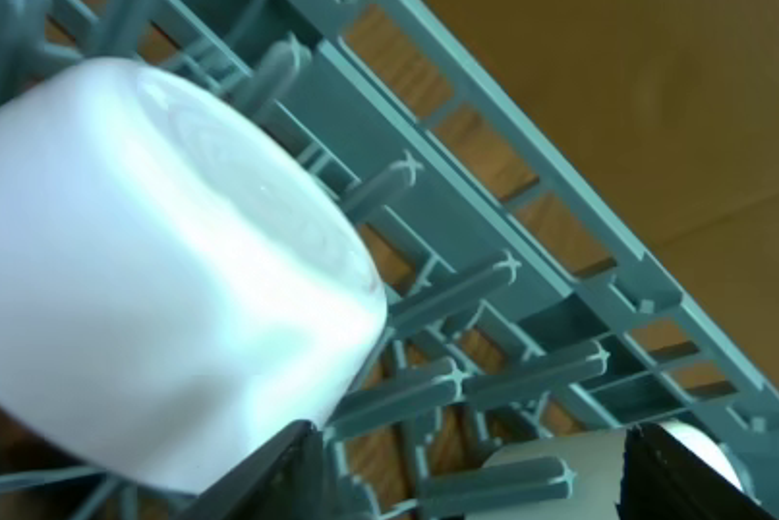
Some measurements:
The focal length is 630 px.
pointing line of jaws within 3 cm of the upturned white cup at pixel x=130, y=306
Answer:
No
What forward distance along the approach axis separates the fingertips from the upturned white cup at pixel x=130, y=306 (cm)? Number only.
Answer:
2.9
